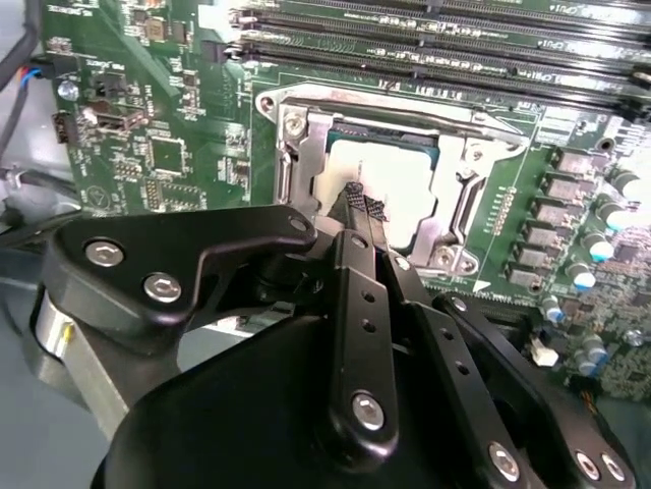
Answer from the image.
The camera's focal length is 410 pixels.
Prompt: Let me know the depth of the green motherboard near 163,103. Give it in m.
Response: 0.166 m

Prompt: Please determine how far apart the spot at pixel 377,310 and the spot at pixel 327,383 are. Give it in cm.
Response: 2.6 cm

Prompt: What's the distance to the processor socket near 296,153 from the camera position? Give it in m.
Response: 0.165 m

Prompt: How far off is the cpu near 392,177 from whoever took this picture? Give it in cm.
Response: 15.7 cm

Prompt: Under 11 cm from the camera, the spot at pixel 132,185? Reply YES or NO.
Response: NO

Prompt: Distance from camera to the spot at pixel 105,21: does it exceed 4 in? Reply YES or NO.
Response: YES

